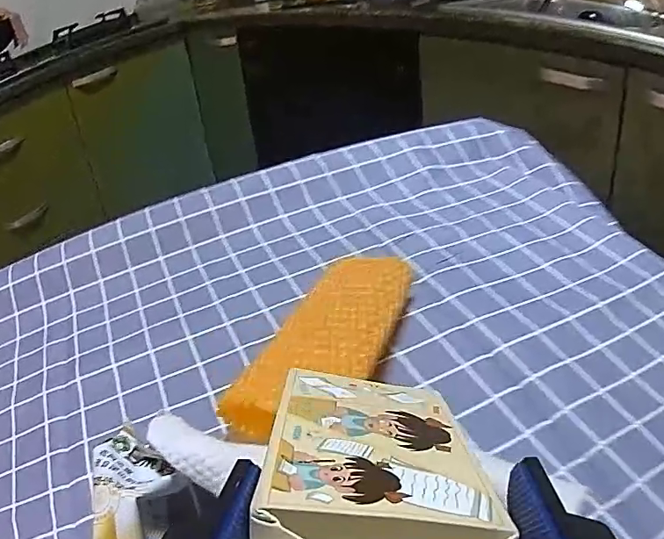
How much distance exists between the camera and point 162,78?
151.9 cm

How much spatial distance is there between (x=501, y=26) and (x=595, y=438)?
2.555 ft

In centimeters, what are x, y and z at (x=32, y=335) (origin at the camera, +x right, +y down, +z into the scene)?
(-23.2, 4.4, 37.1)

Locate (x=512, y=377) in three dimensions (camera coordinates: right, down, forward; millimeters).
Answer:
(97, 57, 275)

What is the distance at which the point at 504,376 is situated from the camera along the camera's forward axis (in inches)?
10.91

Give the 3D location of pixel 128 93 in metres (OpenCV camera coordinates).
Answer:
(-0.601, -0.531, 1.463)

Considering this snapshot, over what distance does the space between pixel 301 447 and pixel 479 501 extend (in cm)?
4.3

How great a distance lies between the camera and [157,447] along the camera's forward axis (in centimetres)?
21.4

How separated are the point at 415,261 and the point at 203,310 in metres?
0.15

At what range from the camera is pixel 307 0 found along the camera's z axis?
1287mm

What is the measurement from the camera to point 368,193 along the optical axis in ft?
1.53

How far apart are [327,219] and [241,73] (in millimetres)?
1122

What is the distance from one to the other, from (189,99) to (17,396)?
1447 millimetres

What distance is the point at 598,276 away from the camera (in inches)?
13.35

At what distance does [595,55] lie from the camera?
717 millimetres

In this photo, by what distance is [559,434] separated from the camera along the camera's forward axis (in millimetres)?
240

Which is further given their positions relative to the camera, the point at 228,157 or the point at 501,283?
the point at 228,157

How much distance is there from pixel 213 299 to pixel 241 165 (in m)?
1.31

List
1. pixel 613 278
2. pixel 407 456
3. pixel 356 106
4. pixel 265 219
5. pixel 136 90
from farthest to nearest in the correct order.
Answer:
pixel 136 90 > pixel 356 106 > pixel 265 219 > pixel 613 278 > pixel 407 456

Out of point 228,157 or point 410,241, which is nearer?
point 410,241

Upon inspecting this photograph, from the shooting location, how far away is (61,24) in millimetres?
1654

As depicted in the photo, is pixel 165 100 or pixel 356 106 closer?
pixel 356 106

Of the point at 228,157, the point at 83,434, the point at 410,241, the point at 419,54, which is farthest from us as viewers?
the point at 228,157
